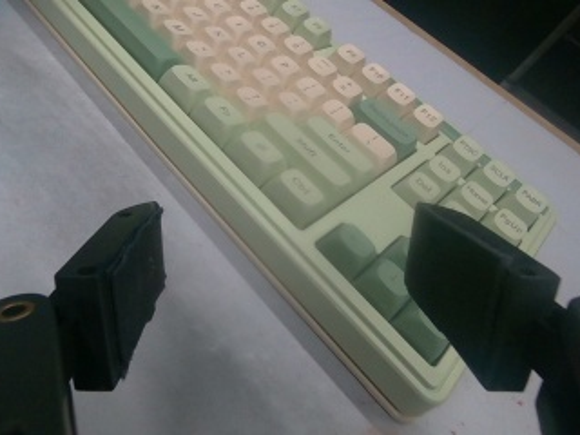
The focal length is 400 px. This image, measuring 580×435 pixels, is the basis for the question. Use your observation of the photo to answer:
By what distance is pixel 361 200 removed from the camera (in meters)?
0.173

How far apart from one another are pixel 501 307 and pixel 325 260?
0.076 metres

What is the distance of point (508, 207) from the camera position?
202 mm

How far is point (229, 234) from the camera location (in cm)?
16.0

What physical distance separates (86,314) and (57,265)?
75 millimetres

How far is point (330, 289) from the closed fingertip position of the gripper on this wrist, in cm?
3.8

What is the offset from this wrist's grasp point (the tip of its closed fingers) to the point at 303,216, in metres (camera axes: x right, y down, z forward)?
(0.006, -0.007, 0.037)

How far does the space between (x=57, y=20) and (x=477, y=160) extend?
0.224 metres

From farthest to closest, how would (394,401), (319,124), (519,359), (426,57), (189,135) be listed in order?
(426,57)
(319,124)
(189,135)
(394,401)
(519,359)

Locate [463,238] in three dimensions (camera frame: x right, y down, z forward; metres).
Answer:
(0.035, 0.004, 0.084)

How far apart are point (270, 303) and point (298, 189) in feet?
0.148

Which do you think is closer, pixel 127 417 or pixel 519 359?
pixel 519 359

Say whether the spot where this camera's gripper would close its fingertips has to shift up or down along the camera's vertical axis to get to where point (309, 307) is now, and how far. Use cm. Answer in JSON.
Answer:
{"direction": "down", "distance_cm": 2.7}

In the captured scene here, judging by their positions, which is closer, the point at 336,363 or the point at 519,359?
the point at 519,359

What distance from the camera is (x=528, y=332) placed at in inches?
2.91

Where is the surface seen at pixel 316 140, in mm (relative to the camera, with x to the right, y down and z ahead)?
(11, -35, 180)

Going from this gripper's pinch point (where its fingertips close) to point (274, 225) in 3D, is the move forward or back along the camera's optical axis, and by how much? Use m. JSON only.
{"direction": "forward", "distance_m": 0.036}

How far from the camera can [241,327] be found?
0.460 feet

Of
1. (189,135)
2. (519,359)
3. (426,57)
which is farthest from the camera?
(426,57)

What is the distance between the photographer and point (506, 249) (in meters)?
0.078

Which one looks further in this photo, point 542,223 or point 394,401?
point 542,223

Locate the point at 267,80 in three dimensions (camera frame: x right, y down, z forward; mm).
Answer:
(-11, -66, 191)

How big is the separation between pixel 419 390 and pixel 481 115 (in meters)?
0.293

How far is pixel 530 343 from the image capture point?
0.074 meters

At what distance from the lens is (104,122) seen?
17.2cm

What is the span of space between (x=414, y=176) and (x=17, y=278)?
0.536 feet

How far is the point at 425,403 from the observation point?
132 millimetres
